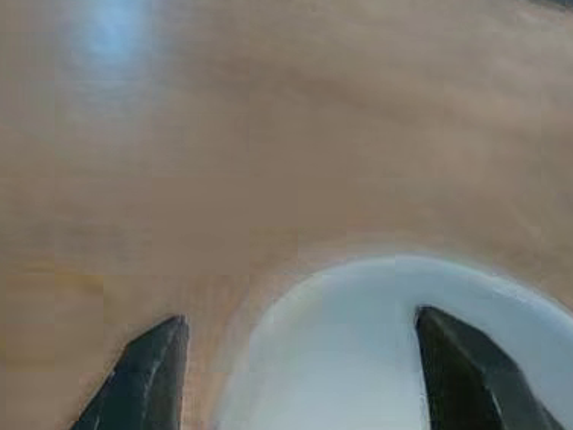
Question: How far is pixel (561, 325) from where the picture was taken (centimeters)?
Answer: 17.3 cm

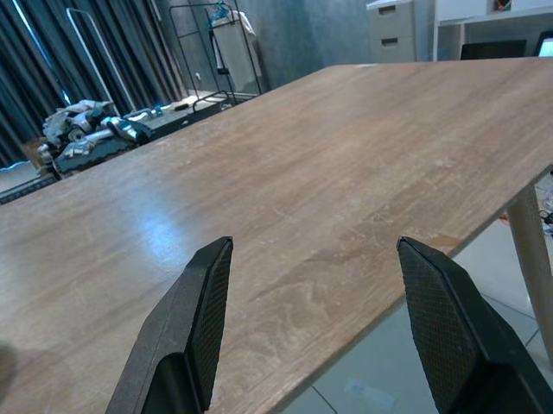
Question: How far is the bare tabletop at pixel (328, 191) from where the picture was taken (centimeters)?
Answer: 38.3 cm

